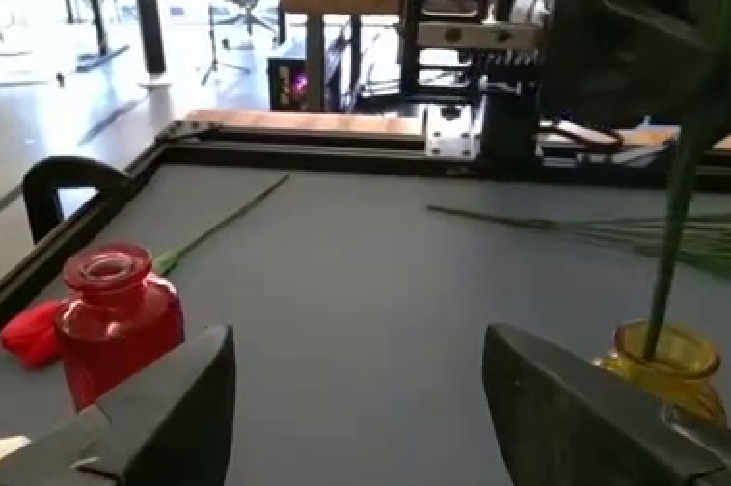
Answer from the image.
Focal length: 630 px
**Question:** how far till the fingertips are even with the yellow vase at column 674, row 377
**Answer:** I'd say 0.100 metres.

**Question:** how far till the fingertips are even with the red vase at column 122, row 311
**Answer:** I'd say 0.127 metres.

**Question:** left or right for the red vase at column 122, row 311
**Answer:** Confirmed: left.

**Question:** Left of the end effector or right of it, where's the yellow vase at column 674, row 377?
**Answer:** Right, that's it.

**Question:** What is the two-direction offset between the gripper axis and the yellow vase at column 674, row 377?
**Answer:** Shift 0.125 metres right and 0.066 metres down.

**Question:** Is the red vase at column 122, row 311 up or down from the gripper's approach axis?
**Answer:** Shift down.

